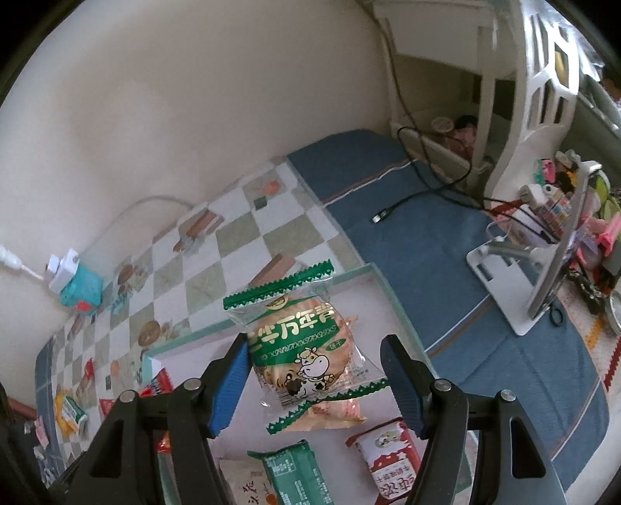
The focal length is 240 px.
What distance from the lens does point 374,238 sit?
27.1 cm

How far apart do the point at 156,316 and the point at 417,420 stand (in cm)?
34.7

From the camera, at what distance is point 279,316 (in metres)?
0.112

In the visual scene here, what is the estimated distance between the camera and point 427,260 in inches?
9.53

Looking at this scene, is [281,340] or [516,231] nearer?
[281,340]

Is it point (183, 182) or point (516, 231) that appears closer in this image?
point (516, 231)

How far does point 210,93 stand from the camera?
0.266m

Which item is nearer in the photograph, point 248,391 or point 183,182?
point 248,391

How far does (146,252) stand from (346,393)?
1.414 ft

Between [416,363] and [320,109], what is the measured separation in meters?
0.442

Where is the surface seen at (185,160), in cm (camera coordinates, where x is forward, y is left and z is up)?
(32.8, 21.8, 19.2)

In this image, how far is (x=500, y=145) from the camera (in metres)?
0.356

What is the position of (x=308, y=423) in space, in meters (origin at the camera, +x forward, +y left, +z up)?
(0.163, 0.005, -0.118)

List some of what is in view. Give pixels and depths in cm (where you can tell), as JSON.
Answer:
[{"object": "black cable", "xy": [417, 194]}, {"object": "blue cloth", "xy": [446, 272], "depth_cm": 22.9}]

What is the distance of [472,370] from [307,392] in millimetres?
175

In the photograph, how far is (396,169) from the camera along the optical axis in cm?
32.6

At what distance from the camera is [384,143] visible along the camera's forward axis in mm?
367

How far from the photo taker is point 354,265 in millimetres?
257
